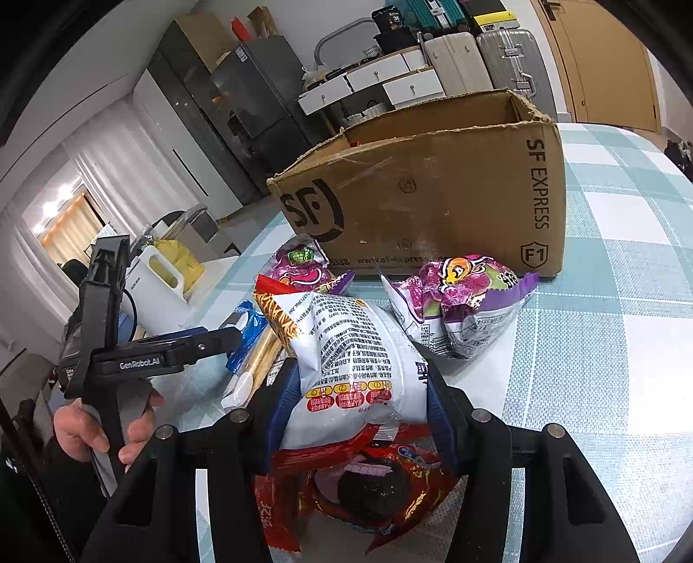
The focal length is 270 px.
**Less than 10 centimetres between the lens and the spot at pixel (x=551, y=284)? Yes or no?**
no

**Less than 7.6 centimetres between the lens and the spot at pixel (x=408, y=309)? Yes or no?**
no

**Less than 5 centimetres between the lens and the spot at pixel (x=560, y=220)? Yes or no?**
no

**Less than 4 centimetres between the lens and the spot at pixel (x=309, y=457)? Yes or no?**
no

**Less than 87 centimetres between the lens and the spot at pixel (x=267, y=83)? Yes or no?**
no

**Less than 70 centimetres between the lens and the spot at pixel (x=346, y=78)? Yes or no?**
no

